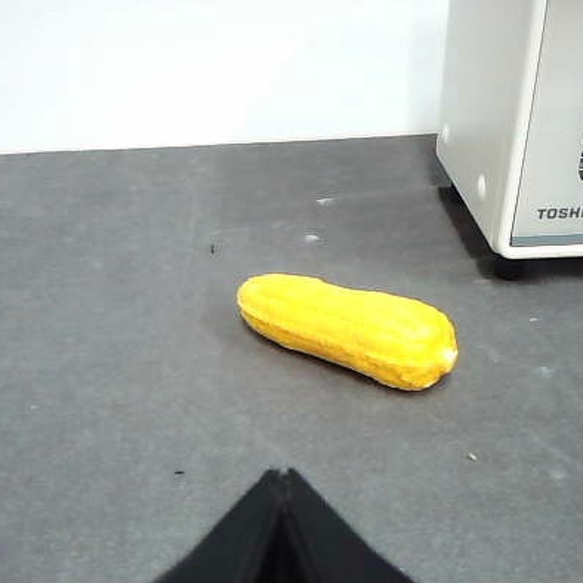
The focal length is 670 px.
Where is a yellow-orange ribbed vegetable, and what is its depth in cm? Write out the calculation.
Position in the image: (395, 339)
Edges: (335, 361), (358, 291)
Apparent span = √((358 - 335)² + (361 - 291)²) = 74 px
Actual span ≈ 3.9 cm
Distance = focal length × actual span / apparent span = 670 × 3.9 / 74 = 35.3 cm
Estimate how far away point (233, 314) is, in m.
0.427
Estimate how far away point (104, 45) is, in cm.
68.6
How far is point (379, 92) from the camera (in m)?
0.724
